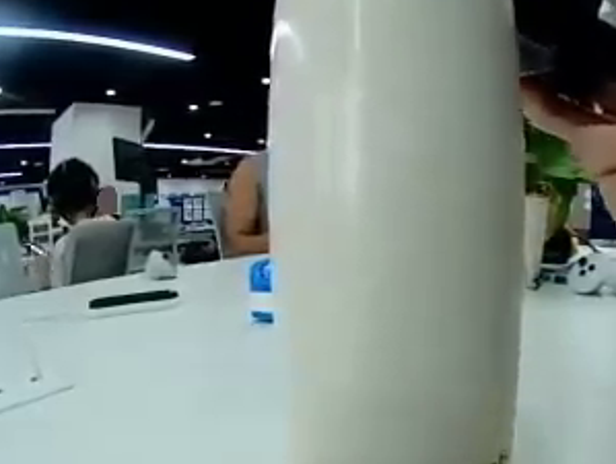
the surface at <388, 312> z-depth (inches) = 3
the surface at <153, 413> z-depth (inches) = 9
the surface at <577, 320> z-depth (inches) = 14
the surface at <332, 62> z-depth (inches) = 3
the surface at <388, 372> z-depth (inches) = 3
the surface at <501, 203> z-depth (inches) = 3
